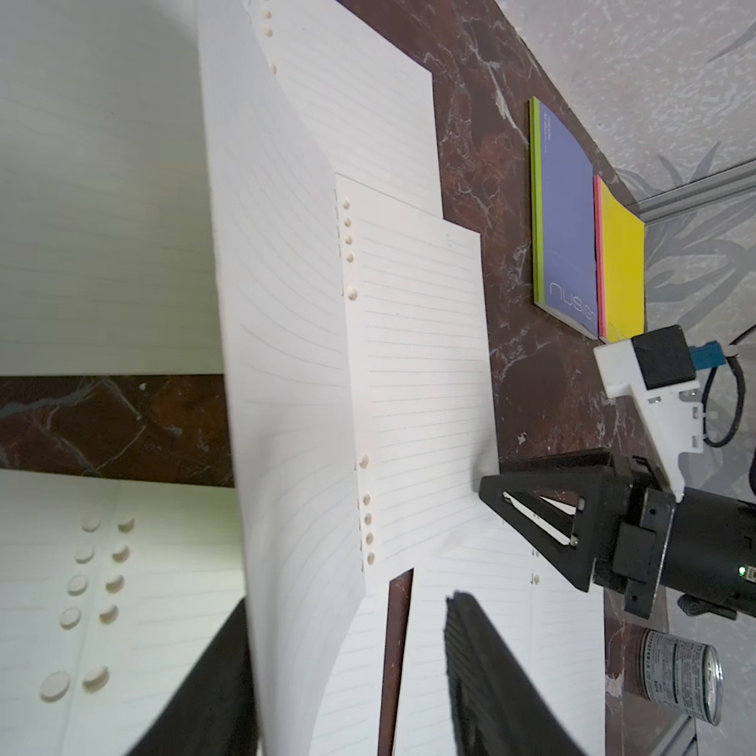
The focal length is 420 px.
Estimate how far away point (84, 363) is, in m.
0.15
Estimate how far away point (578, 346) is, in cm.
47.1
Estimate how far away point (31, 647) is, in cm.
13.4
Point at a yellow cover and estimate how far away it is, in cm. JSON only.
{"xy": [622, 232], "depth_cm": 58.5}
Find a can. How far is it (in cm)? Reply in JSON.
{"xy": [677, 665], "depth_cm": 47.4}
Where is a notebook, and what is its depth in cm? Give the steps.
Position in the image: (564, 200)
Endpoints: (561, 121), (566, 323)
Size in the image = sqrt((566 - 561)^2 + (323 - 121)^2) = 202 px
Real size ≈ 22.0 cm
Depth = focal length * real size / size in the image = 420 * 22.0 / 202 = 45.7 cm
